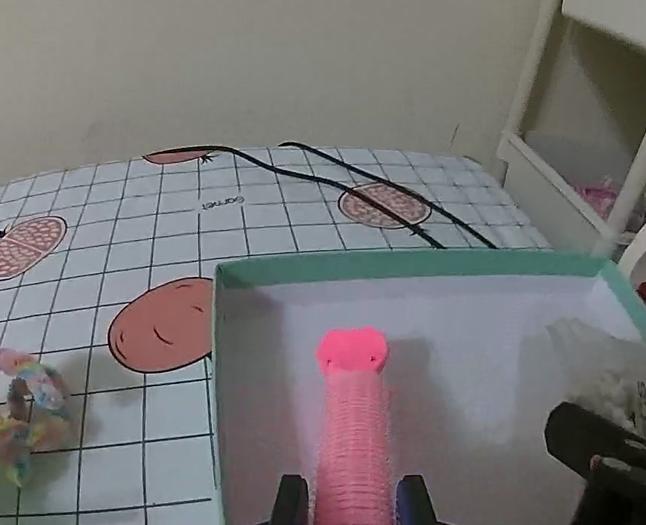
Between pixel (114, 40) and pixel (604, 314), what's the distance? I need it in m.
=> My estimate is 0.40 meters.
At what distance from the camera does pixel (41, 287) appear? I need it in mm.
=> It's about 226 millimeters away.
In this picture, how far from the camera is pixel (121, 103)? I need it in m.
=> Somewhere near 0.35 meters.
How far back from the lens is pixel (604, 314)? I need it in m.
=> It's 0.23 meters away.
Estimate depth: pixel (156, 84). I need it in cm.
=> Looks like 35 centimeters.
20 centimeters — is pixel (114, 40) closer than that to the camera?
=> No.
